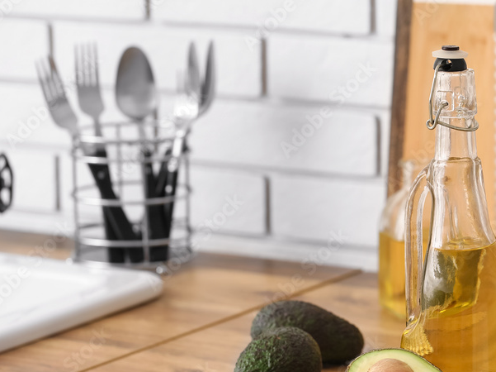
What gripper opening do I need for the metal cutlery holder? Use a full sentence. The estimated width of the metal cutlery holder is 12 centimeters.
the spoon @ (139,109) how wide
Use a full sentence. The spoon @ (139,109) is approximately 3 centimeters in width.
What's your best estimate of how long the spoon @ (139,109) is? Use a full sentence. At full length, the spoon @ (139,109) measures close to 19 centimeters.
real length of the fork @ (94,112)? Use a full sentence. Judging from the image, the fork @ (94,112) is about 21 centimeters long.
